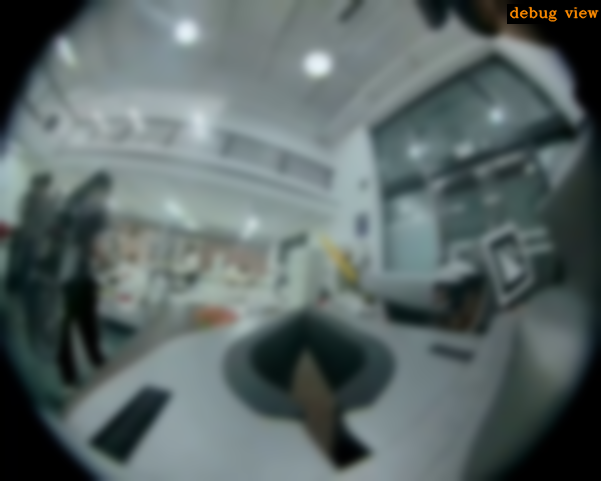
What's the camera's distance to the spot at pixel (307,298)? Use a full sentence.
The scene depth at the spot at pixel (307,298) is 3.00 m.
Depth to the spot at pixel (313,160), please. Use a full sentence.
The spot at pixel (313,160) is at a depth of 3.23 m.
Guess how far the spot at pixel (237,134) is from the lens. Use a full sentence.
The scene depth at the spot at pixel (237,134) is 2.31 m.
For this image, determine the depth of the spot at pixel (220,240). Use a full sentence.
The spot at pixel (220,240) has a depth from the camera of 5.25 m.
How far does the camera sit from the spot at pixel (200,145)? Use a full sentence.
From where the picture was taken, the spot at pixel (200,145) is about 2.03 m away.
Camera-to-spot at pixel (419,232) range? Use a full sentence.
The distance between the lens and the spot at pixel (419,232) is 1.85 m.
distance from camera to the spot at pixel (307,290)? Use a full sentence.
The range from the camera to the spot at pixel (307,290) is 3.02 m.
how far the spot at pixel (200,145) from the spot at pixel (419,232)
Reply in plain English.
Straight-line distance, the spot at pixel (200,145) to the spot at pixel (419,232): 4.07 m.
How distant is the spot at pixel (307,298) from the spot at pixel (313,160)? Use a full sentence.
The distance separating the spot at pixel (313,160) and the spot at pixel (307,298) is roughly 3.27 m.
